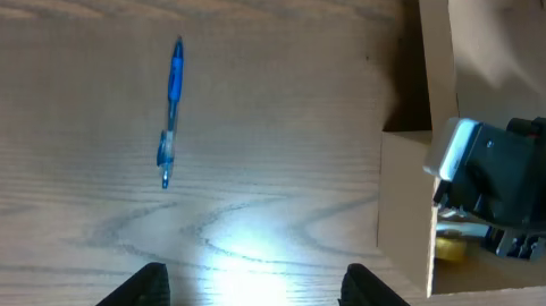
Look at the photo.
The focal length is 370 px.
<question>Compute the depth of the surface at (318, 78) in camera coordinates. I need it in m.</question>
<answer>0.375</answer>
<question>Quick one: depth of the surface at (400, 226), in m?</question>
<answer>0.368</answer>
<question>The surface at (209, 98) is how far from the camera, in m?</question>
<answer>0.361</answer>
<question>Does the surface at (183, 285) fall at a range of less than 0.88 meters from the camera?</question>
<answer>Yes</answer>
